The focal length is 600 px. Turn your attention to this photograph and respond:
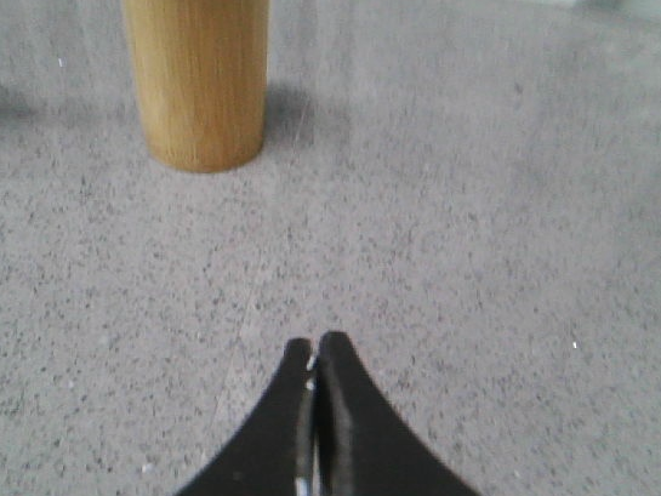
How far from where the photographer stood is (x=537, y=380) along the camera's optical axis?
298 millimetres

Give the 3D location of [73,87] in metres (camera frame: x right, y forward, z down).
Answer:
(-0.187, 0.427, -0.116)

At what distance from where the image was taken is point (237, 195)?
364mm

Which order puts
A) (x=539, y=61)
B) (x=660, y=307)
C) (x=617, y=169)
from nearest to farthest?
(x=660, y=307) < (x=617, y=169) < (x=539, y=61)

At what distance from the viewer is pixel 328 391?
0.302 feet

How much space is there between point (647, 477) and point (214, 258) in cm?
22.9

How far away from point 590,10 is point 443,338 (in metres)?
0.489

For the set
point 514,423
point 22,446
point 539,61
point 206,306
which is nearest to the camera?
point 22,446

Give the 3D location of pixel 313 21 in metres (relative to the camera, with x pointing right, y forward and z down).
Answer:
(-0.016, 0.548, -0.211)

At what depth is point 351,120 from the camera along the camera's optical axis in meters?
0.439

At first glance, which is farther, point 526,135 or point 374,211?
point 526,135

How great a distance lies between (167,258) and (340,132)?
0.166 meters

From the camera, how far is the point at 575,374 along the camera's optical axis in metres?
0.303

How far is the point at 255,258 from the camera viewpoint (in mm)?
331

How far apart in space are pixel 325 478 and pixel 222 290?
223 mm

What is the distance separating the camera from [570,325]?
1.066 feet

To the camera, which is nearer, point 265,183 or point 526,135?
point 265,183

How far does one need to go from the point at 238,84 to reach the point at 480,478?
0.744 ft

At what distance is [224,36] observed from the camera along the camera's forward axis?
0.965ft

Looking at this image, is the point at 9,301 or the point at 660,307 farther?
the point at 660,307

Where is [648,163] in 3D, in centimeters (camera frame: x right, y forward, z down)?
(23.2, 44.3, -6.2)

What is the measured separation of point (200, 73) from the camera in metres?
0.307

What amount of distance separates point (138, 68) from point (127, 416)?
18.0 centimetres
